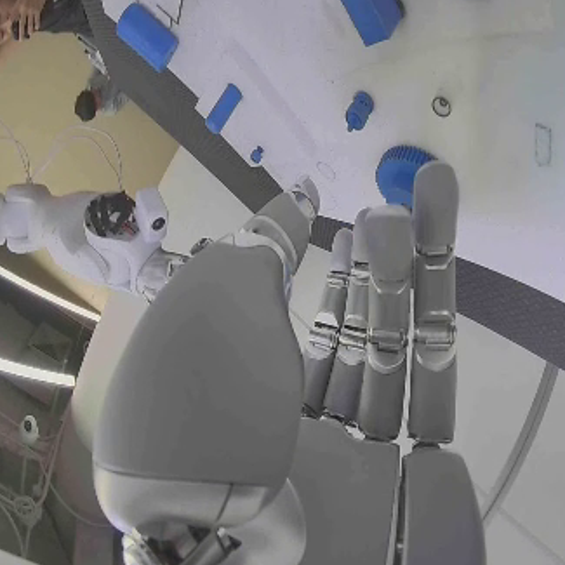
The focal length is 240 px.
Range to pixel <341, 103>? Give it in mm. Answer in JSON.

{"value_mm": 147}

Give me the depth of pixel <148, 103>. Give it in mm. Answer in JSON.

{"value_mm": 418}

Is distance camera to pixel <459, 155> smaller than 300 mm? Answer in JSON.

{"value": true}

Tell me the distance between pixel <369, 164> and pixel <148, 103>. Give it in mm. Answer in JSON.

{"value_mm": 500}

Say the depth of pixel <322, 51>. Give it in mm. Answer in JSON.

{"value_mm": 113}

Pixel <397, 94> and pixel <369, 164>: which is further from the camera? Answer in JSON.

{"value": "pixel <369, 164>"}

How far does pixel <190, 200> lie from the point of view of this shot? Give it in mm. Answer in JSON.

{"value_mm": 1350}

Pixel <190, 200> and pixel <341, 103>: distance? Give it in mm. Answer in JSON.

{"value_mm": 1382}

